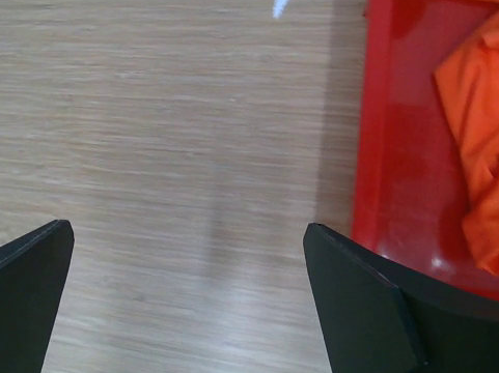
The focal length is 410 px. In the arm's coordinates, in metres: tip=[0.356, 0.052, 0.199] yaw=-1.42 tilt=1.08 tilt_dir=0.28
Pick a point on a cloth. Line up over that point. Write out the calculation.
Cloth: pixel (479, 78)
Where the gripper would land: (241, 248)
Error right in the image: about 0.170 m
Error up in the image: about 0.117 m
Image right, in the arm's axes = (cos(yaw), sin(yaw)) = (cos(-1.42), sin(-1.42)) = (0.150, -0.989)
Image up, in the arm's axes = (-sin(yaw), cos(yaw)) = (0.989, 0.150)
Move = error right * image right + error up * image up = 0.170 * (0.150, -0.989) + 0.117 * (0.989, 0.150) = (0.141, -0.151) m
Target = tip + move = (0.356, 0.052) + (0.141, -0.151) = (0.497, -0.099) m
Length of the move = sqrt(0.141^2 + (-0.151)^2) = 0.207 m
Lined up to begin with (within 0.02 m)? 0.207 >= 0.02, so no
